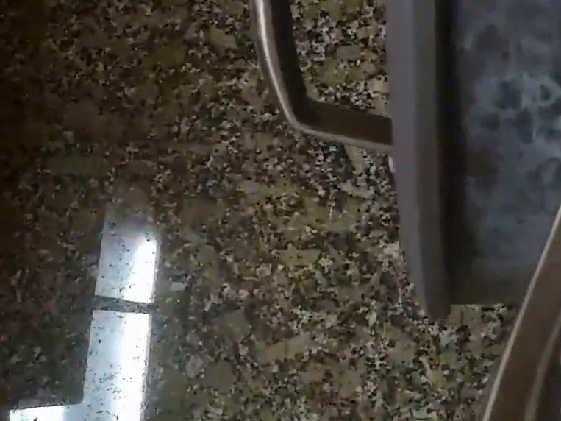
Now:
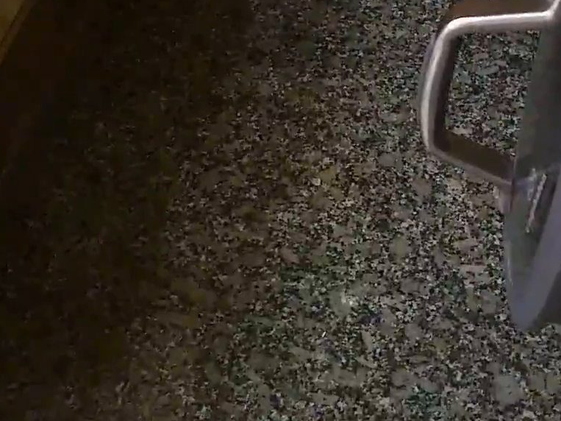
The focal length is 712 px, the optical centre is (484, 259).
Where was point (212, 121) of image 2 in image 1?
out of view
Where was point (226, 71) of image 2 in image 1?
out of view
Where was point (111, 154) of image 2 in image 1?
out of view
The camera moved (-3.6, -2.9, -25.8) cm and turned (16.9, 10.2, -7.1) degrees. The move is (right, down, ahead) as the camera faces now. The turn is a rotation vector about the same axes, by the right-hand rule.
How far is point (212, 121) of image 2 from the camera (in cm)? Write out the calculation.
Match in image 1: out of view, so can't triangulate
Depth ≈ 70.0 cm
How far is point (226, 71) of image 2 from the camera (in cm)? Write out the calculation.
Match in image 1: out of view, so can't triangulate
Depth ≈ 72.7 cm
